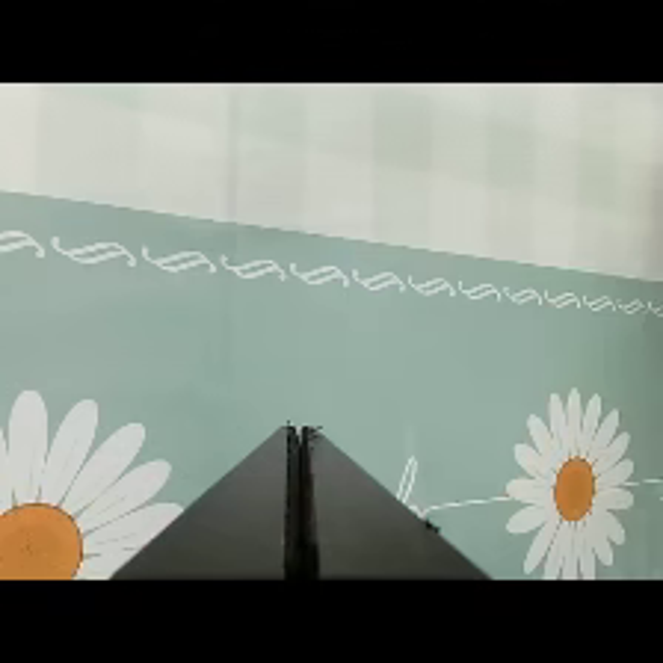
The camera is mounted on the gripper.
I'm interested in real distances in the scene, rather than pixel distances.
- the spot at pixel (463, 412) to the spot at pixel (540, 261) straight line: 0.105 m
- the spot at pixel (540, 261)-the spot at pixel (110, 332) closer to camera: the spot at pixel (110, 332)
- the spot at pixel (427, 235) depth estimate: 0.367 m
